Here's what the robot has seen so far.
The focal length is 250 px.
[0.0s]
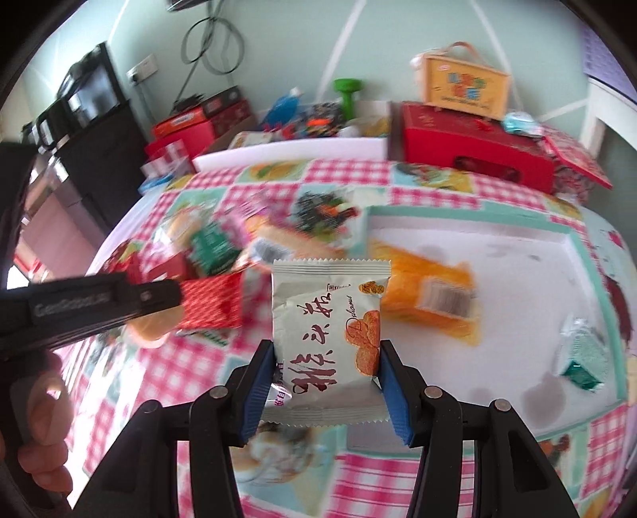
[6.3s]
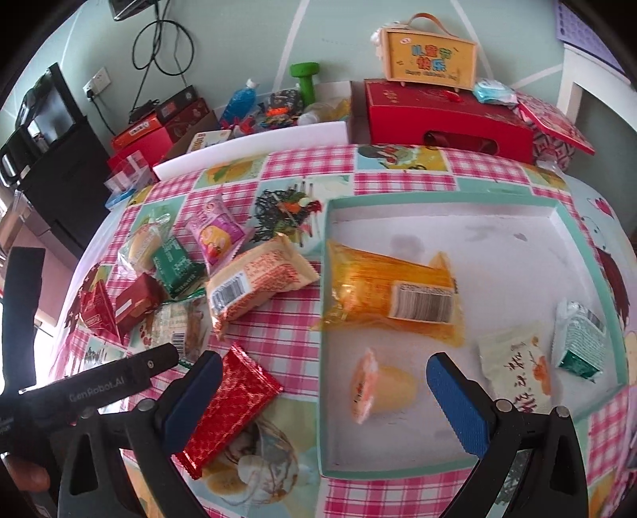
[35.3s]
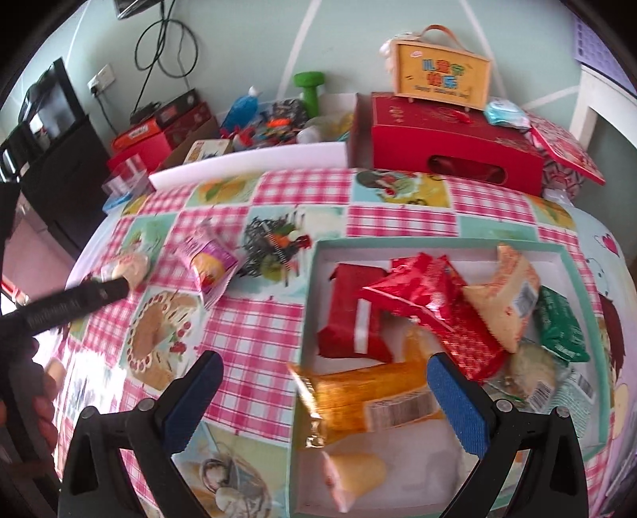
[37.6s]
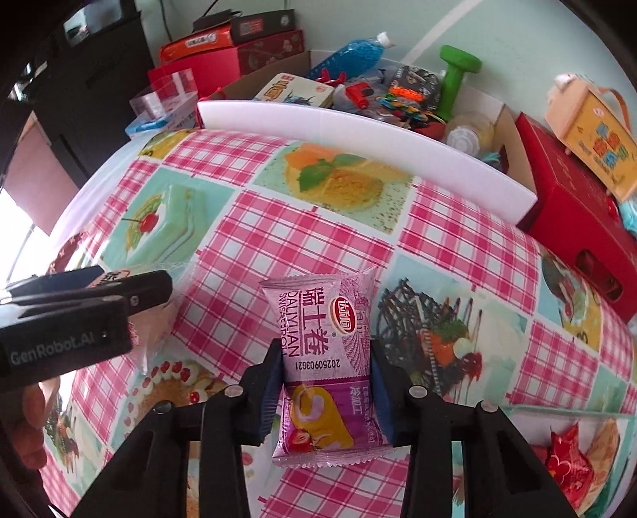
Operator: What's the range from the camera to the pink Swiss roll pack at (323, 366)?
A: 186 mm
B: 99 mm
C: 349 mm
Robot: B
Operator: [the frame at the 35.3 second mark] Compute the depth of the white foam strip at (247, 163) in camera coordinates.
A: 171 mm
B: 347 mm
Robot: B
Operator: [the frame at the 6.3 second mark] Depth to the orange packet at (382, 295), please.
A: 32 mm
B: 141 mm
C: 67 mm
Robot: B
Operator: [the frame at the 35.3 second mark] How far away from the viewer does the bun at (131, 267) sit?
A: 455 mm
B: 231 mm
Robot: B
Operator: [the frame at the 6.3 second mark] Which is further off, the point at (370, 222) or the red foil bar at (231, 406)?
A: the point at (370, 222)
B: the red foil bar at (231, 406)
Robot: A
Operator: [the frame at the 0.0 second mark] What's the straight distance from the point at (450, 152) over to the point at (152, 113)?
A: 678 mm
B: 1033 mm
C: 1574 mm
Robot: B
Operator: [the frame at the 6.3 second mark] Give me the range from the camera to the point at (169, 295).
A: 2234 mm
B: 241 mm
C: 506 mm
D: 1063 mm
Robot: B
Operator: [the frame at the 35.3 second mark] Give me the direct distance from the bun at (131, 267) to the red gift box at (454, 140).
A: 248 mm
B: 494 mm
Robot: B
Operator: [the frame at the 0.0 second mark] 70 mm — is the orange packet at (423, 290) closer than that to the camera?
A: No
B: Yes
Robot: A
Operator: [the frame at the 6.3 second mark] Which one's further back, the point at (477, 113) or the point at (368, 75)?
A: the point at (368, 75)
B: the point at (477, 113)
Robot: A
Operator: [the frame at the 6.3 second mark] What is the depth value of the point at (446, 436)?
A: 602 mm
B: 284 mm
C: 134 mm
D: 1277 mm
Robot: C
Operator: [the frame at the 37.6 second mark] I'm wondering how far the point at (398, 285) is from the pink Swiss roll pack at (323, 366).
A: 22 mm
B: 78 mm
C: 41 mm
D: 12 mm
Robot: B
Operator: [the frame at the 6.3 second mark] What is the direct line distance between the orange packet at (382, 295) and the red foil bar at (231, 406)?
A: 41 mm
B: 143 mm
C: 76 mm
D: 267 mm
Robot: B
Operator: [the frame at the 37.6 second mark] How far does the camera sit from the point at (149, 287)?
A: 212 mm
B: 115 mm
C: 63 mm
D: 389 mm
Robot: B
